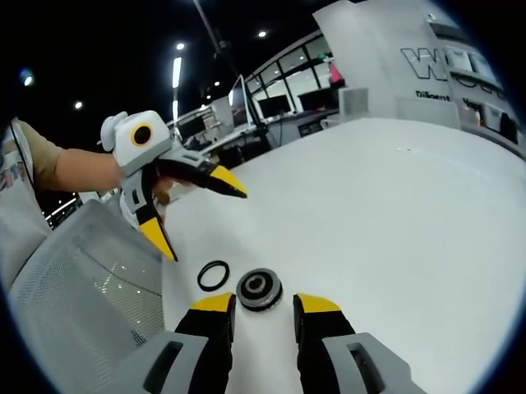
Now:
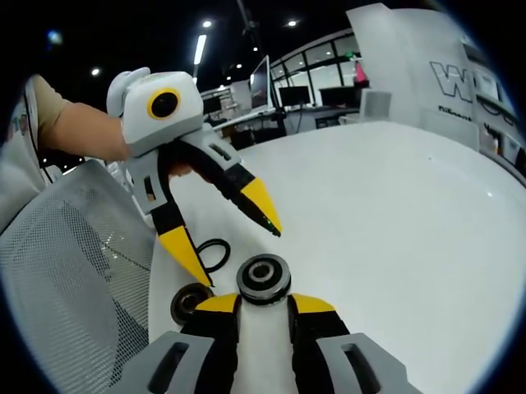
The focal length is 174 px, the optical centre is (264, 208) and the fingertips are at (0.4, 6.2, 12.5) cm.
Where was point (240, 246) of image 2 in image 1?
[237, 264]
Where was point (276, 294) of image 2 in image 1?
[270, 301]
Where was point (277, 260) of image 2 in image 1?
[268, 273]
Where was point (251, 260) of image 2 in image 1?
[247, 275]
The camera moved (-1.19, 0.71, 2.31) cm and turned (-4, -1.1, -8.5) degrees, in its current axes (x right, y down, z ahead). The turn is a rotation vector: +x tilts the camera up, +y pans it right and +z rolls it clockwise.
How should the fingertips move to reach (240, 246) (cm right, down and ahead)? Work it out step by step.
In image 1: (237, 264)
Lens distortion: small
Without the rotation = (237, 264) rotated by (4, 1.1, 8.5) degrees = (234, 247)
Disparity in x = 234 - 240 = -6 px, too small to triangulate
Depth ≈ 18.5 cm
Right of the camera ≈ -2.7 cm
Down from the camera ≈ 4.2 cm
Offset = (right, down, depth) - fingertips = (-2.7, 4.2, 18.5) - (0.4, 6.2, 12.5) = (-3.1, -2.0, 6.0) cm
Between the fingers? no
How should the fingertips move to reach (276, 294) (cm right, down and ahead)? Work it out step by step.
In image 1: (270, 301)
Lens distortion: too large to triangulate
Depth ≈ 11.6 cm
Right of the camera ≈ 0.9 cm
Down from the camera ≈ 6.3 cm
Offset = (right, down, depth) - fingertips = (0.9, 6.3, 11.6) - (0.4, 6.2, 12.5) = (0.5, 0.1, -0.9) cm
Between the fingers? yes
